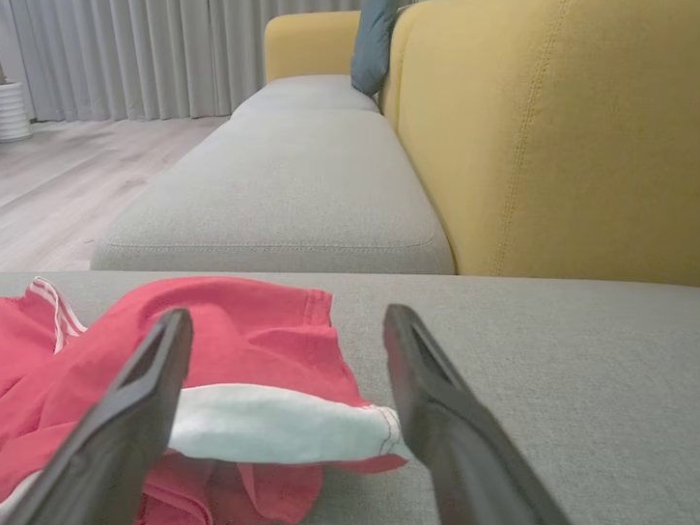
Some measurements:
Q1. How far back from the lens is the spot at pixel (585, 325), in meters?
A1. 0.431 meters

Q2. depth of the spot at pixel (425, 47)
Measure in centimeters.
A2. 118.4 centimeters

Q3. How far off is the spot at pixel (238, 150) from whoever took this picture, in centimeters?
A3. 105.3 centimeters

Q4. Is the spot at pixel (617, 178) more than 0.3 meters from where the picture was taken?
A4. yes

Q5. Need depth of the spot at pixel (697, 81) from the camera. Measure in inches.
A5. 21.2 inches

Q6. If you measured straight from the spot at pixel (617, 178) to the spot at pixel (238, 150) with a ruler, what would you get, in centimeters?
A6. 73.9 centimeters

